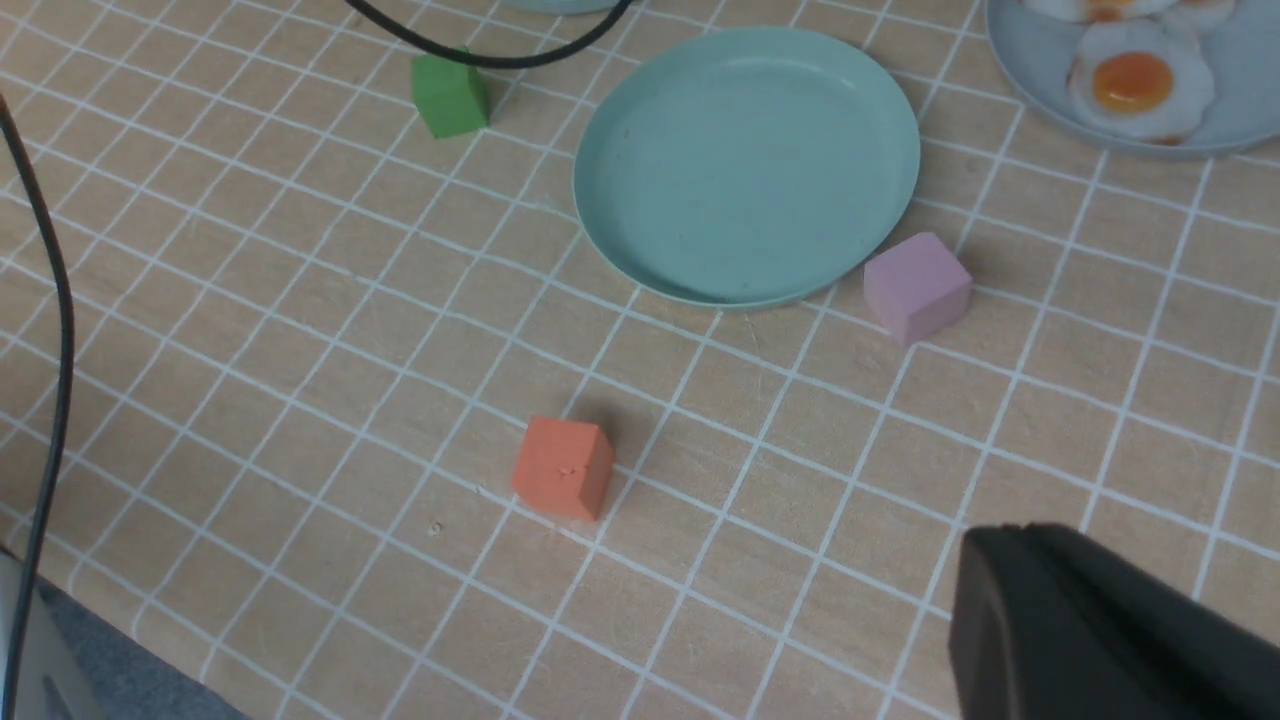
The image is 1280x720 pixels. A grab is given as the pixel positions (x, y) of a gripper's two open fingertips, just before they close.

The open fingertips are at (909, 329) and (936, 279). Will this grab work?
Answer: No

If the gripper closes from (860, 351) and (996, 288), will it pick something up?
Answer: Yes

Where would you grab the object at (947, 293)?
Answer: [[889, 364], [955, 246]]

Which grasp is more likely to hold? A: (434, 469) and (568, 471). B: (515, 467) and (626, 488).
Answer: B

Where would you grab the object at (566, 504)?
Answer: [[516, 523], [627, 437]]

